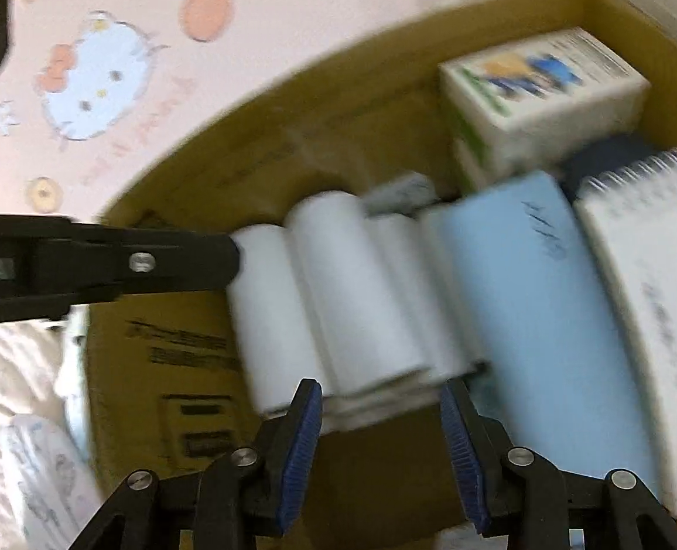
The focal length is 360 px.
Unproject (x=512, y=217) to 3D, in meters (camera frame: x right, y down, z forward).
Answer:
(0.068, -0.024, 0.130)

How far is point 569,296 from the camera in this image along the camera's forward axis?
0.110m

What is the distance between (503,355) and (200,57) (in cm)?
45.1

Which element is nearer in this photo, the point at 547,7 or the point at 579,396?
the point at 579,396

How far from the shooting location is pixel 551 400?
102mm

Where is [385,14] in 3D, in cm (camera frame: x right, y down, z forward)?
(4.7, -31.0, 34.6)

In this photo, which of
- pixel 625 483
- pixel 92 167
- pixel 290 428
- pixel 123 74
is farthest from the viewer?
pixel 92 167

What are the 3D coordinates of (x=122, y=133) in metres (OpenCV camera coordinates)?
(-0.297, -0.192, 0.401)

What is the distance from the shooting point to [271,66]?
380 mm

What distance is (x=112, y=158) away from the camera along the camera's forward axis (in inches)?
16.45

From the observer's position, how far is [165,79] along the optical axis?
37.1cm

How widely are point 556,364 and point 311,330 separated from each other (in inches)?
4.54

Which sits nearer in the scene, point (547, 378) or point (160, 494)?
point (160, 494)

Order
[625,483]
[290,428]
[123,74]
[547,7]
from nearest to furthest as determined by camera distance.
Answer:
[625,483] < [290,428] < [547,7] < [123,74]

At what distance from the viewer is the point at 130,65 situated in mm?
346

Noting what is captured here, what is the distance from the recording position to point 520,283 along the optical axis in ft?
0.397

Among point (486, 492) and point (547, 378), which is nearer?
point (486, 492)

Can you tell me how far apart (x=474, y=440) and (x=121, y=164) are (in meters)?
0.521

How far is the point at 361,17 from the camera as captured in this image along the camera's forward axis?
34.8cm

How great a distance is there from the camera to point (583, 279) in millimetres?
109

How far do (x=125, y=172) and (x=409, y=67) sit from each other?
422 mm

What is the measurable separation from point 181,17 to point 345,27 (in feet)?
0.657

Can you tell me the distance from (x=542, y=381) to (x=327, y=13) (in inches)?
16.86
